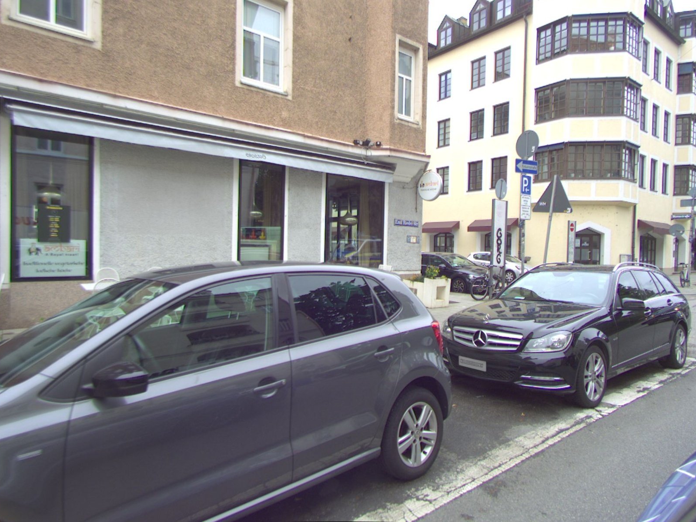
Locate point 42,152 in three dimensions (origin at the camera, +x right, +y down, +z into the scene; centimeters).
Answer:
(-705, -242, 987)

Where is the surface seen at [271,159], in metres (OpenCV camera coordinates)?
(-1.63, -2.08, 9.16)

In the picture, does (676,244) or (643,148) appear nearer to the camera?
(643,148)

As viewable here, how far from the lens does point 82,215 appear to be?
7481mm

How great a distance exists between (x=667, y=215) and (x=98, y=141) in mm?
31351

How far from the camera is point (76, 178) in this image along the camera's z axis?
778cm

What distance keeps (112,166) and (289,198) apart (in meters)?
3.65

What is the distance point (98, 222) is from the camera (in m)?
7.48

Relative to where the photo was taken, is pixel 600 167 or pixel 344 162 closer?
pixel 344 162

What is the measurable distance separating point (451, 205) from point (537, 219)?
6191 mm

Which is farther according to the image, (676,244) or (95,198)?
(676,244)

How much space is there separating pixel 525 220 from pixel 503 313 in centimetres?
2218

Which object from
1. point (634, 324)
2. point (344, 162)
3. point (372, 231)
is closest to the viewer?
point (634, 324)

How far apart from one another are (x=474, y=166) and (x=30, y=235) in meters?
25.5

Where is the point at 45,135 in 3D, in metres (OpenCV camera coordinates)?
(-5.13, -2.04, 7.23)

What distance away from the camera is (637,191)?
75.8 ft

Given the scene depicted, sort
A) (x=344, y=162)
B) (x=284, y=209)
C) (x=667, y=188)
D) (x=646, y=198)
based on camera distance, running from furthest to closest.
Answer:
(x=667, y=188), (x=646, y=198), (x=344, y=162), (x=284, y=209)

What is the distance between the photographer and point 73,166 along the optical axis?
776 centimetres

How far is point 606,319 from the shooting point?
14.8ft

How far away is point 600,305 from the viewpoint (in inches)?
191

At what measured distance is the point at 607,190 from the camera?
22496 millimetres

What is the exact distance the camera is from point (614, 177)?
22.4 meters

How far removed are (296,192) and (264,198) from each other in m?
0.83
